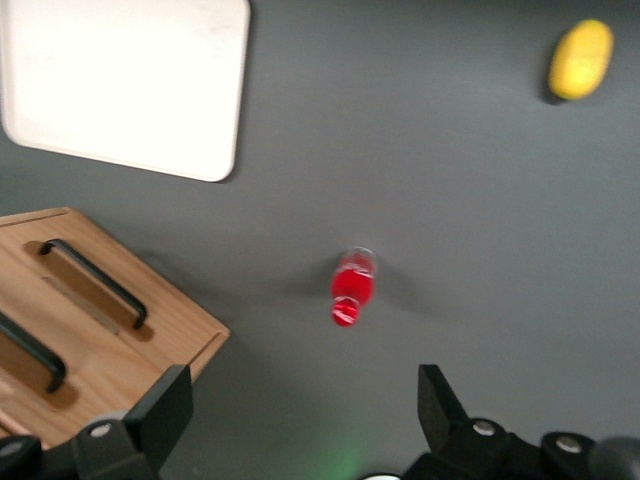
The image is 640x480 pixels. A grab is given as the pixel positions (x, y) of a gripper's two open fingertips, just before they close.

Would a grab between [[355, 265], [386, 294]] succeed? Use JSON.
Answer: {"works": false, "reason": "misses"}

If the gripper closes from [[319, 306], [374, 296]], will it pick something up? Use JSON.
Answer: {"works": true}

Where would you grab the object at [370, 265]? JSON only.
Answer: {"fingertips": [[326, 295], [370, 303]]}

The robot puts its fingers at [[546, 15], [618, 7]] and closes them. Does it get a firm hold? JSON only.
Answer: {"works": false, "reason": "misses"}

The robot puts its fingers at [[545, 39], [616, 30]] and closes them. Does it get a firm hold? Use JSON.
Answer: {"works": true}

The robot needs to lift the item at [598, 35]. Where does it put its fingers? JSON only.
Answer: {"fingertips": [[541, 63], [607, 68]]}

